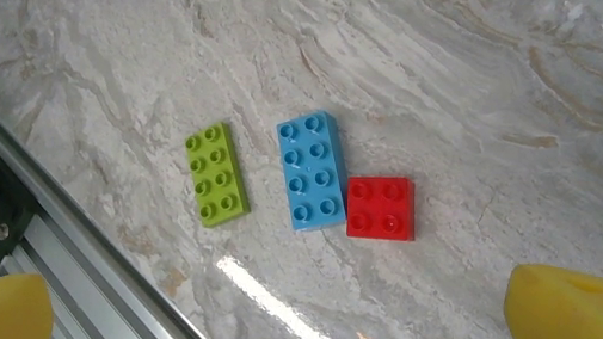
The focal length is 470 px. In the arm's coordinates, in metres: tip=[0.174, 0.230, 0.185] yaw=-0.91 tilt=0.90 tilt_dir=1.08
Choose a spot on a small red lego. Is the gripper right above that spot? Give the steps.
Small red lego: at (381, 201)
Spot straight below the gripper: (432, 285)
Error right in the image ≈ -0.017 m
Error up in the image ≈ 0.042 m
Image right, in the arm's axes = (cos(yaw), sin(yaw)) = (cos(-0.91), sin(-0.91)) = (0.614, -0.790)
Image up, in the arm's axes = (-sin(yaw), cos(yaw)) = (0.790, 0.614)
Move = error right · image right + error up · image up = -0.017 · (0.614, -0.790) + 0.042 · (0.790, 0.614) = (0.023, 0.039) m
Target = tip + move = (0.174, 0.230) + (0.023, 0.039) = (0.197, 0.269) m
Length of the move = √(0.023² + 0.039²) = 0.045 m
Lined up (within 0.02 m)? 0.045 ≥ 0.02, so no
